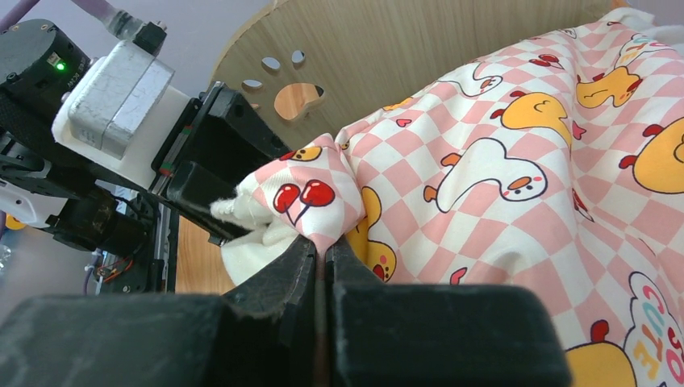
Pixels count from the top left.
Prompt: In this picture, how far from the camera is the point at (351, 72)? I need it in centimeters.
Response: 29.9 centimeters

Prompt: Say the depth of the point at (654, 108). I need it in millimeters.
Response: 182 millimeters

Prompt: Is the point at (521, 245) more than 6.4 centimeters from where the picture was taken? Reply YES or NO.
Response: YES

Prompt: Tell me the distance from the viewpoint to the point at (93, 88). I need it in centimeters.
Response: 13.8 centimeters

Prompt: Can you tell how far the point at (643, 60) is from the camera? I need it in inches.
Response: 8.3 inches

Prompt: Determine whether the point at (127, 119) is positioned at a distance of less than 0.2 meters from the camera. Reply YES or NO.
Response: YES

